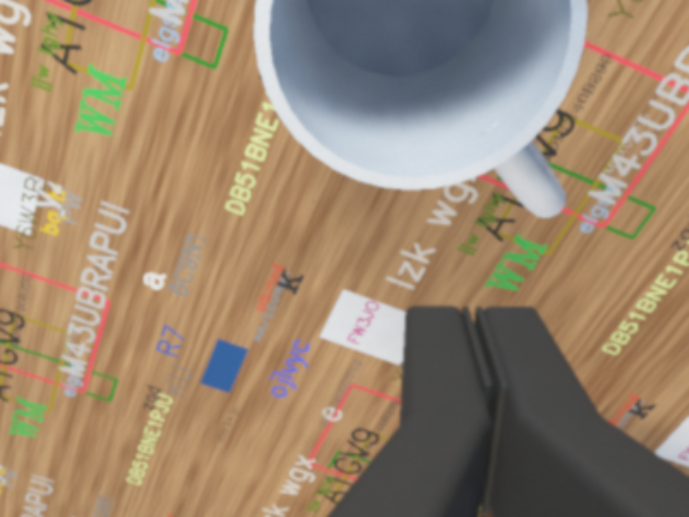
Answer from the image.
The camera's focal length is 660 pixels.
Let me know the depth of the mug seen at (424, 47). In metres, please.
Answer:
about 0.219 m
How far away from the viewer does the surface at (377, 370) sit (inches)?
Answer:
about 11.6 in
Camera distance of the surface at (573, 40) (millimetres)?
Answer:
about 135 mm
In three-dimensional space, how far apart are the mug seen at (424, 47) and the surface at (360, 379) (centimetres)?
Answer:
about 14.9 cm
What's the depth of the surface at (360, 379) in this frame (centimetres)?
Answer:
about 29.8 cm
